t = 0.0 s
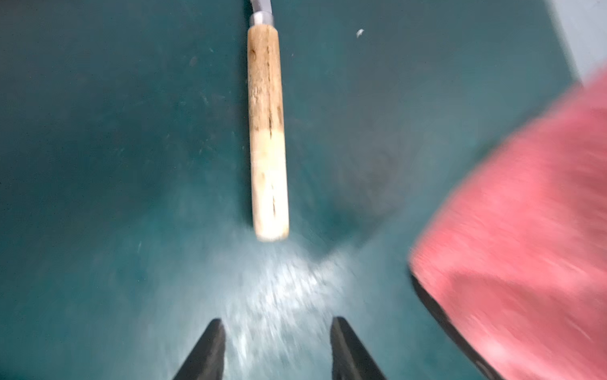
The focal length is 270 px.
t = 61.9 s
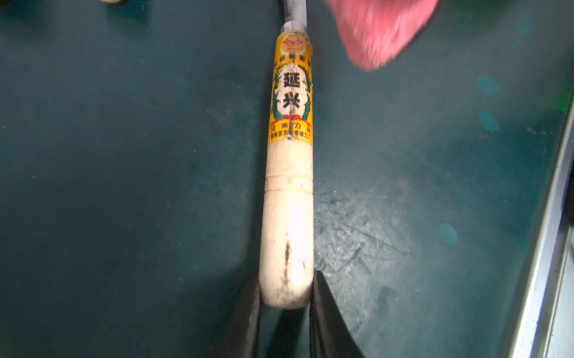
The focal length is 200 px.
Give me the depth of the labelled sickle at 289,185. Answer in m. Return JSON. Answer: {"value_m": 0.084}
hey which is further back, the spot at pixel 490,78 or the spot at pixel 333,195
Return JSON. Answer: {"value": "spot at pixel 490,78"}
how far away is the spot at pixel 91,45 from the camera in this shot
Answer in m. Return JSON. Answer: {"value_m": 0.108}
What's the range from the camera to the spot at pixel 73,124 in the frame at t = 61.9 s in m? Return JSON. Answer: {"value_m": 0.098}
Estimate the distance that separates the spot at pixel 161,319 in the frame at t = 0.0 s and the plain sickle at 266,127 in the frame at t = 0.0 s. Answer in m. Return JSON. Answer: {"value_m": 0.126}
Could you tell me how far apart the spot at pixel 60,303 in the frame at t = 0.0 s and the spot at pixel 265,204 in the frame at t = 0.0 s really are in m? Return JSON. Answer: {"value_m": 0.121}
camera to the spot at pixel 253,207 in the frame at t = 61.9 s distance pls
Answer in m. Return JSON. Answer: {"value_m": 0.102}
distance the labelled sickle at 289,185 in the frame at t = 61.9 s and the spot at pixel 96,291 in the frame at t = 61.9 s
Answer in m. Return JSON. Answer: {"value_m": 0.092}
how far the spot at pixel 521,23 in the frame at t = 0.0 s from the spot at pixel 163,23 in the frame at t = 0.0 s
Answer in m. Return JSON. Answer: {"value_m": 0.375}
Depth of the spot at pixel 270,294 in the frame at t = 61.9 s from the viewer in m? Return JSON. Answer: {"value_m": 0.075}
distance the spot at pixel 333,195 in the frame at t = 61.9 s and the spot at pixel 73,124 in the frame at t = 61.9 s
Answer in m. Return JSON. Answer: {"value_m": 0.135}
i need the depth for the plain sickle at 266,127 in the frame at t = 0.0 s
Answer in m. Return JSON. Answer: {"value_m": 0.163}
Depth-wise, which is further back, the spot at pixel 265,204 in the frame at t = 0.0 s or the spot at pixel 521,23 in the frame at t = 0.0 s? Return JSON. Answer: {"value": "spot at pixel 521,23 in the frame at t = 0.0 s"}
